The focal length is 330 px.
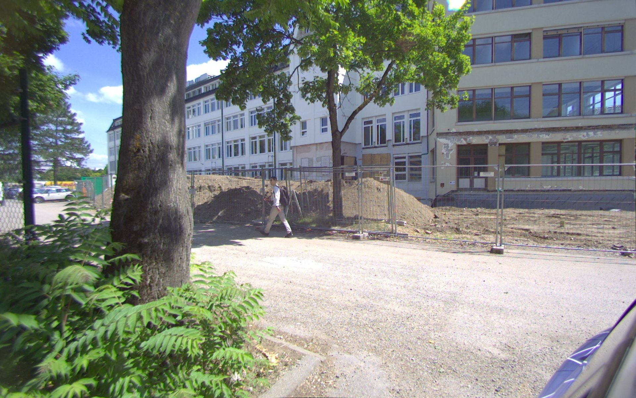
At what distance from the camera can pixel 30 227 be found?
2.23m

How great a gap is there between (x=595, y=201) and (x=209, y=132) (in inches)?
2088

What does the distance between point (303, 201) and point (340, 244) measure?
264 inches

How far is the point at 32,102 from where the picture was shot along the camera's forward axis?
2588 mm

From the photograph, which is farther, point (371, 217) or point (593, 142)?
point (593, 142)

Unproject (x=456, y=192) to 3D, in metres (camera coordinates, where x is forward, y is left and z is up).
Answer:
(25.78, -11.21, 0.22)

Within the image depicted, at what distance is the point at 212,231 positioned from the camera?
1058 cm

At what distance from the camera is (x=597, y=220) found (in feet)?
45.0

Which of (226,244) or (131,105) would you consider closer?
(131,105)

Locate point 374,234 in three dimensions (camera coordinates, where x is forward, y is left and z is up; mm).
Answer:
(9678, -1793, -1108)

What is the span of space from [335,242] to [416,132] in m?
34.6

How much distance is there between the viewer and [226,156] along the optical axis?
55.1 m

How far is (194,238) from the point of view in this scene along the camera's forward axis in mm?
9243

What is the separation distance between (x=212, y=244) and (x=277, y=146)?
38.7 meters

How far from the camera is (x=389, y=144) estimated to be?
3473cm

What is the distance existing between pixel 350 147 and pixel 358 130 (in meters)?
2.06

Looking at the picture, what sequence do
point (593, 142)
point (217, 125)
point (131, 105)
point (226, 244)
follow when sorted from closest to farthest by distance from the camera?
point (131, 105) → point (226, 244) → point (593, 142) → point (217, 125)

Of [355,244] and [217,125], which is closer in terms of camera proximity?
[355,244]

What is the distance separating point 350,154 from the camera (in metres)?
36.8

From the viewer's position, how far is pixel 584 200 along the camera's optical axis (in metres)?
23.6

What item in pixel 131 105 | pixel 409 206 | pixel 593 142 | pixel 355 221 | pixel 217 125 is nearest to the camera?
pixel 131 105

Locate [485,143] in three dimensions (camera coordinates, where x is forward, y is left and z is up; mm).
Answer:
(25314, -13231, 3829)

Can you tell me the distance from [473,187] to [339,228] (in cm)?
1974
